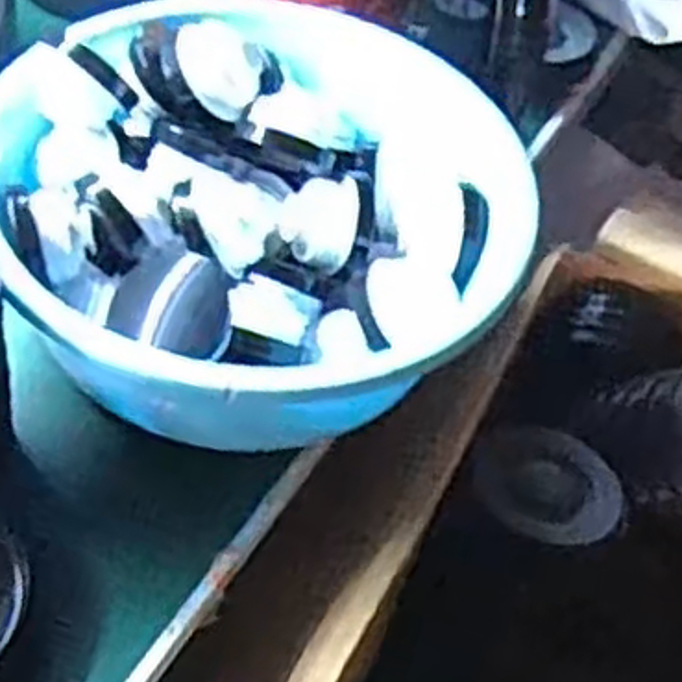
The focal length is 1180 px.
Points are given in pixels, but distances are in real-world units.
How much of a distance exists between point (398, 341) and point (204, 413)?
134 mm

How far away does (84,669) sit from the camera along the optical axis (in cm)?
65.7

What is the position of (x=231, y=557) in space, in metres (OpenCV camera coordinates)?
(-0.068, 0.135, 0.735)

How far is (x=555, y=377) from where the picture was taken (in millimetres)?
1013

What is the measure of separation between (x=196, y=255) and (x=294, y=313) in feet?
0.25

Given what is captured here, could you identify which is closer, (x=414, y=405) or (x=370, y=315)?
(x=370, y=315)

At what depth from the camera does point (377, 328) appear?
2.493 feet

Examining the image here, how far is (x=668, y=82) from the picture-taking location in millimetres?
1605

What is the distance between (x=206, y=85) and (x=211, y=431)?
25.3cm

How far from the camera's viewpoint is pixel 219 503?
0.75m

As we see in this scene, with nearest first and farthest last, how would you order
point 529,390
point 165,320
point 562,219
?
point 165,320 < point 529,390 < point 562,219

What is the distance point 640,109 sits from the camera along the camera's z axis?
1.60 meters

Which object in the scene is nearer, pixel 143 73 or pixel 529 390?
pixel 143 73

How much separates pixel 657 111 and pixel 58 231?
3.553 feet

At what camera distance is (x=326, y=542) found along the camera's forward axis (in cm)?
84.9

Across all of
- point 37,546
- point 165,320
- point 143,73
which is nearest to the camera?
point 37,546

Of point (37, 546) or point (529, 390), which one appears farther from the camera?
point (529, 390)

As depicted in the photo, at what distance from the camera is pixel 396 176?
34.39 inches

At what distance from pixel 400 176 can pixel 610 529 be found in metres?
0.30

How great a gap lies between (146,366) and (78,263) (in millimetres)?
116

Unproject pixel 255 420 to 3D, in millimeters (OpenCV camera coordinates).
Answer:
(-52, 48, 716)

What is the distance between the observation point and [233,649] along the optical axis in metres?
0.82

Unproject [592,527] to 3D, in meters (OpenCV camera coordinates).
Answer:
(0.179, 0.134, 0.865)
